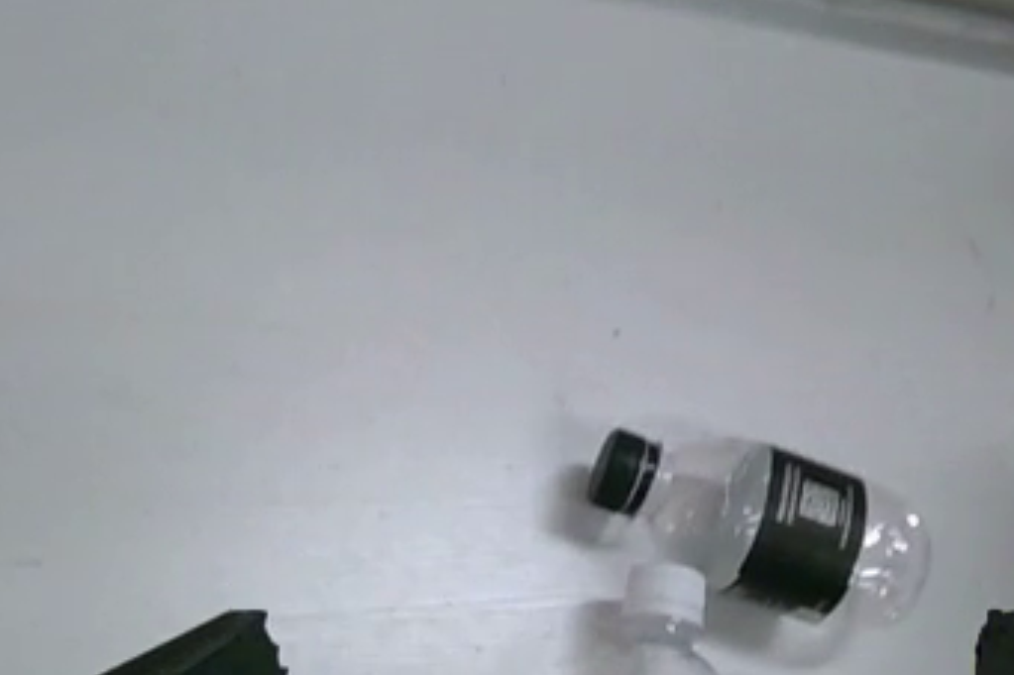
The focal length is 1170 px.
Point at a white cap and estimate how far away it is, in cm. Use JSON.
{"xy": [670, 593], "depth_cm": 43.1}
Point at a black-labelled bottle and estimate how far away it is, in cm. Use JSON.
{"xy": [789, 533], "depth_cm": 43.9}
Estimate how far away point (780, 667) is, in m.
0.49
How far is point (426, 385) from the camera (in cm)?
45.8
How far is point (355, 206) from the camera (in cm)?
46.9
